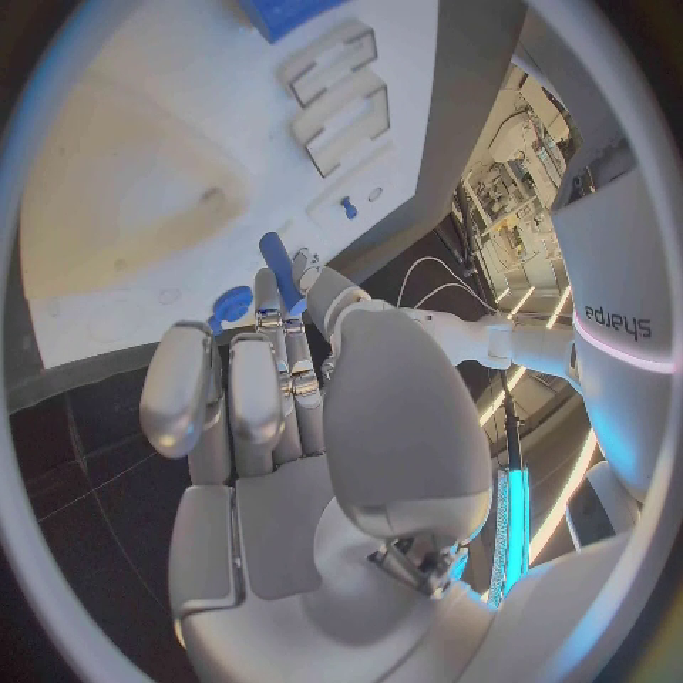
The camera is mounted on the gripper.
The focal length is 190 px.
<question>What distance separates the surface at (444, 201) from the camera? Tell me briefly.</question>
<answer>The surface at (444, 201) has a depth from the camera of 42.5 cm.</answer>
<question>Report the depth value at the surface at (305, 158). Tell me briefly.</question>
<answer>The distance between the lens and the surface at (305, 158) is 13.3 cm.</answer>
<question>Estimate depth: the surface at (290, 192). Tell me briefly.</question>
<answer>The surface at (290, 192) sits 15.9 cm from the camera.</answer>
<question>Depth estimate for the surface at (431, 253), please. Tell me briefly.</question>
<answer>From where the picture was taken, the surface at (431, 253) is about 68.3 cm away.</answer>
